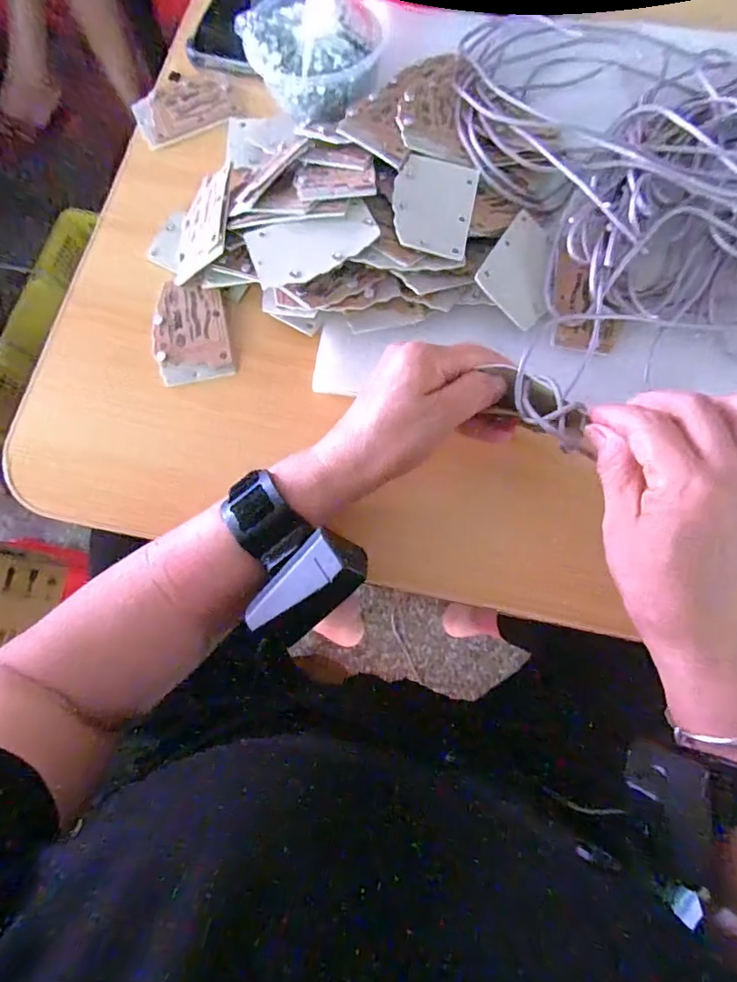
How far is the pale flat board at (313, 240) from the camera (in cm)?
33.7
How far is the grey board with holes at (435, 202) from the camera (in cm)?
35.0
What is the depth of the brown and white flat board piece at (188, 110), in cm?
43.2
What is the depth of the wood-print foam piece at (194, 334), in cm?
37.3
